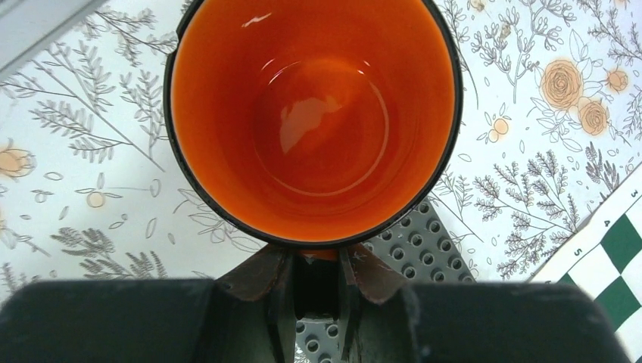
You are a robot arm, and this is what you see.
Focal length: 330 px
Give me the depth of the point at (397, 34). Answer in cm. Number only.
10.9
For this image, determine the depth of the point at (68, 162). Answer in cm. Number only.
18.8
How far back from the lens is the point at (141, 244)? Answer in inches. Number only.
7.8
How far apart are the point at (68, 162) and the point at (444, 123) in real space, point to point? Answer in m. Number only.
0.205
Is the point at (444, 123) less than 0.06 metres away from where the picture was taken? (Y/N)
N.
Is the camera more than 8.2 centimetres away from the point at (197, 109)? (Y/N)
Y.
